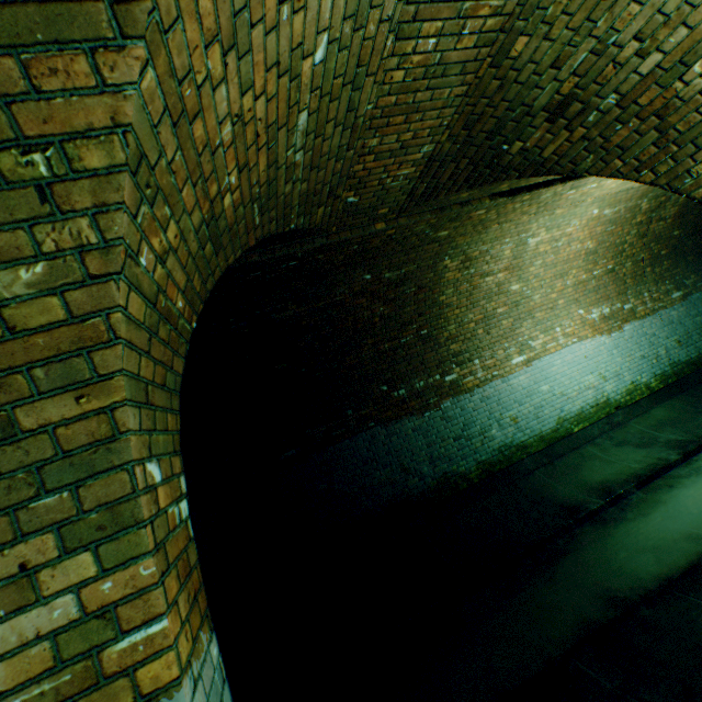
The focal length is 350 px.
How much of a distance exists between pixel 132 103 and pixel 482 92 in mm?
2774

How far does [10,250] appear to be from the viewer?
3.15ft

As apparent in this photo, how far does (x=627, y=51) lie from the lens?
2.43 meters

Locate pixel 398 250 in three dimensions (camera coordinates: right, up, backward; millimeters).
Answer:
(697, 1465, -5125)

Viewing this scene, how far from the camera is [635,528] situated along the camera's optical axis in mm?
4734

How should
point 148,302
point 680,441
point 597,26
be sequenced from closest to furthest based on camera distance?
point 148,302 < point 597,26 < point 680,441

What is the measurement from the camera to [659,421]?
7176 millimetres

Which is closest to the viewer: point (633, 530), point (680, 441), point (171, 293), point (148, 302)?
point (148, 302)

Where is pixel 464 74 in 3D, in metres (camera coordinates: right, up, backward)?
(0.83, 2.01, -2.55)

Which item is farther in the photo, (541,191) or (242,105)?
(541,191)

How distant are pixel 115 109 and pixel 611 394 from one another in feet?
30.7

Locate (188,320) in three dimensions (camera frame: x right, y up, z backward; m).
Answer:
(-0.85, 0.16, -1.83)

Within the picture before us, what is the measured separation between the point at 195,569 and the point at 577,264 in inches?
348

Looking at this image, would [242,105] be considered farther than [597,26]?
No

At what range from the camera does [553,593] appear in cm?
414

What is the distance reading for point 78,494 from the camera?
1046 millimetres

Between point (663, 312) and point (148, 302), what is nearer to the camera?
point (148, 302)

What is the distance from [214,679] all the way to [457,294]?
6.42m

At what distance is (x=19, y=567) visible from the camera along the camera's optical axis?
3.26 ft

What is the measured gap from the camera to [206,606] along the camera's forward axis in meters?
1.46

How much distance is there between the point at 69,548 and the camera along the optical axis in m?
1.03

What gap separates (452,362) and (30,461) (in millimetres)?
6623

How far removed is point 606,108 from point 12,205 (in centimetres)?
380
